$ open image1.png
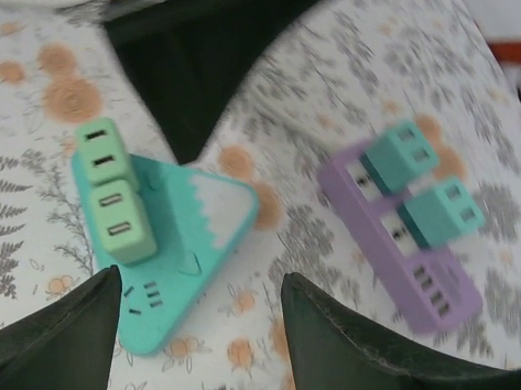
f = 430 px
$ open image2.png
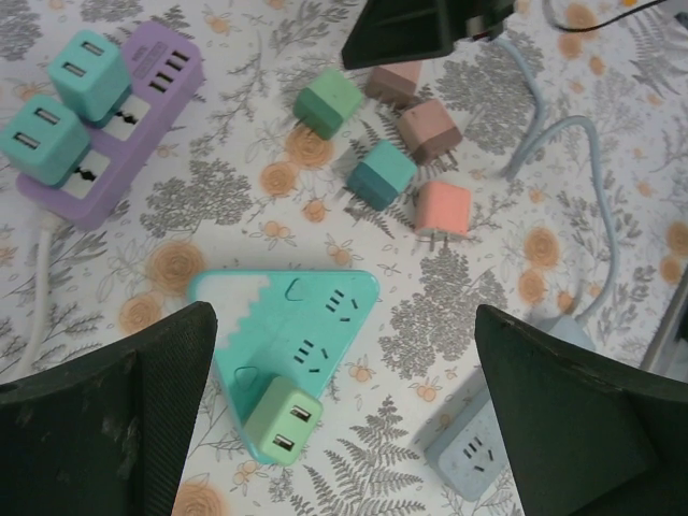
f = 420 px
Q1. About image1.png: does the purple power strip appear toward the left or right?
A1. right

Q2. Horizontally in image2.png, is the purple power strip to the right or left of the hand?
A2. left

